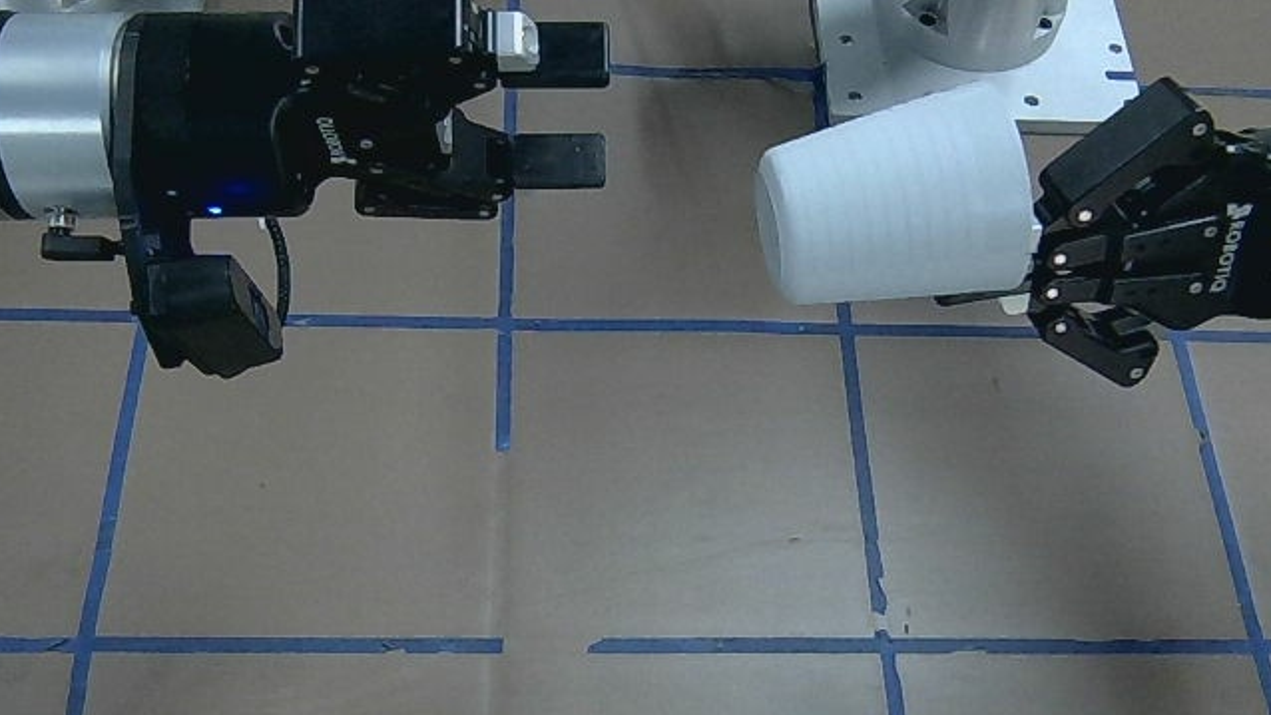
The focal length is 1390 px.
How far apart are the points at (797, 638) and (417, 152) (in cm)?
45.0
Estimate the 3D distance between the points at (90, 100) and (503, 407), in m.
0.48
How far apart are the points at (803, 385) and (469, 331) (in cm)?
23.5
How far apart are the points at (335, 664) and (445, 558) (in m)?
0.10
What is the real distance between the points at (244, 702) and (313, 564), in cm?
9.5
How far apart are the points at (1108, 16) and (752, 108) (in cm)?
31.7
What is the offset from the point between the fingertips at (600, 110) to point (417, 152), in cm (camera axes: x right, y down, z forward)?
-7.0, 1.5, 0.6
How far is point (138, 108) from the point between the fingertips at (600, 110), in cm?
16.6
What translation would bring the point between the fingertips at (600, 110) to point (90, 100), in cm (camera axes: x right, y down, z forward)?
-17.8, 0.6, -4.0
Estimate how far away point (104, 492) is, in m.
0.90
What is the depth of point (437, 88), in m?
0.47
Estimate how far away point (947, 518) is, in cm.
90.9
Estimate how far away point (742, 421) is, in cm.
94.3
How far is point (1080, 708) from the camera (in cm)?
85.3
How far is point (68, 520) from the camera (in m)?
0.88
